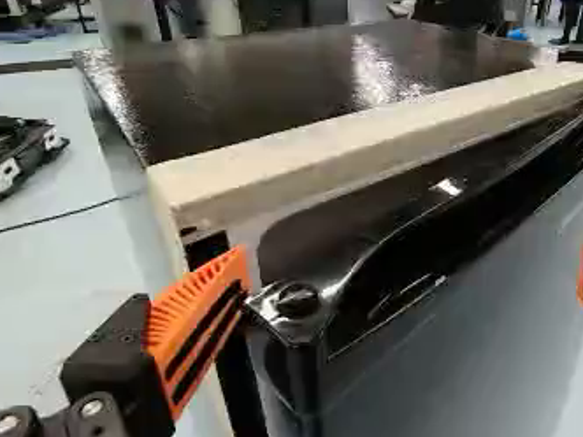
farther target (the spot at pixel <55, 139>, the spot at pixel <381, 179>) ... The spot at pixel <55, 139>
distance camera to the spot at pixel <6, 34> ... 4.90 m
viewer distance to the spot at pixel <0, 157> ... 1.94 m
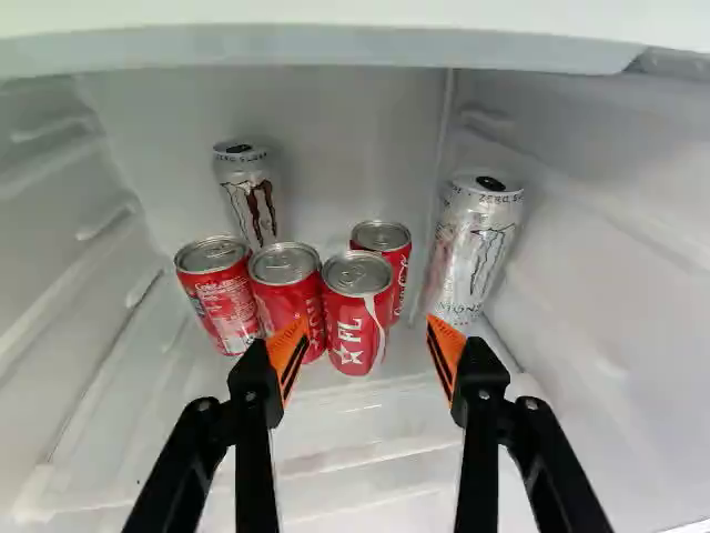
farther target (the spot at pixel <443, 159>, the foremost located at <357, 322>) ... The spot at pixel <443, 159>
distance camera to the spot at pixel <161, 268> ... 0.34 m
viewer distance to the spot at pixel <449, 332> ... 0.16 m
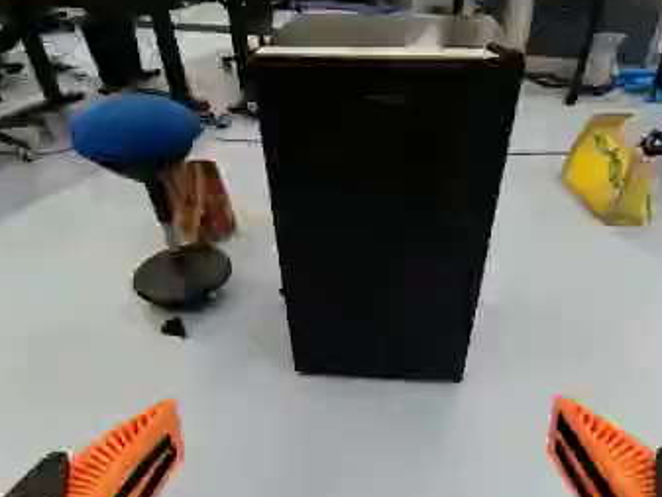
farther target (the blue-topped stool located at <134, 132>, the small black fridge located at <387, 211>) ... The blue-topped stool
distance camera to the spot at pixel <285, 352> ... 1.32 m
viewer distance to the spot at pixel <36, 67> ... 3.16 m
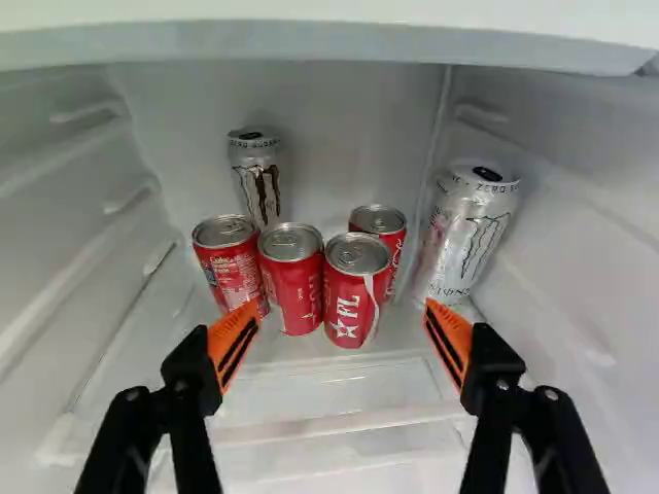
farther target (the shelf located at <330, 392>, the tall silver can located at <466, 236>) ... The shelf
distance camera to the red can located at <229, 269> ... 0.21 m
viewer distance to the spot at pixel <518, 347> ... 0.23 m
